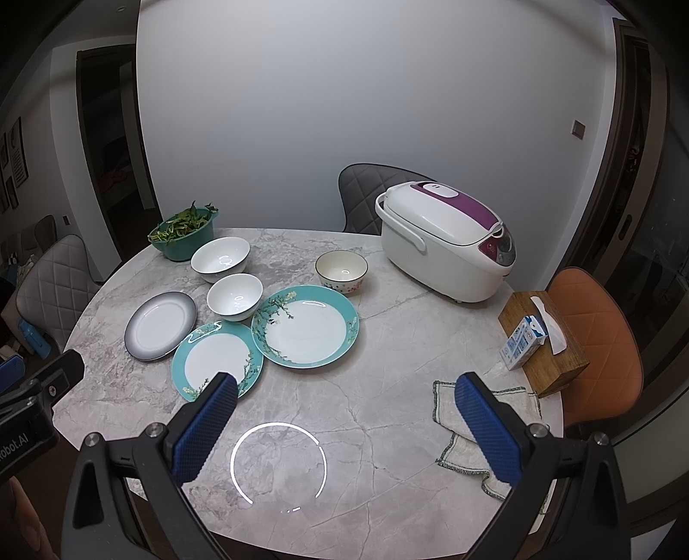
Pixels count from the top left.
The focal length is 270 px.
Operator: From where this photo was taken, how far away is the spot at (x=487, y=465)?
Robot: 11.9 inches
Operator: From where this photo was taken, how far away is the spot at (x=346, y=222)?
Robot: 45.7 inches
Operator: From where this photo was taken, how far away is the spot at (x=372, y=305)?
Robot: 22.0 inches
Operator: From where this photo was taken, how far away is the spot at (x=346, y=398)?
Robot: 15.9 inches
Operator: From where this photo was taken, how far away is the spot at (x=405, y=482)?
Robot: 11.9 inches
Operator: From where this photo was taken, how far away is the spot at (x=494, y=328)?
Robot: 20.6 inches
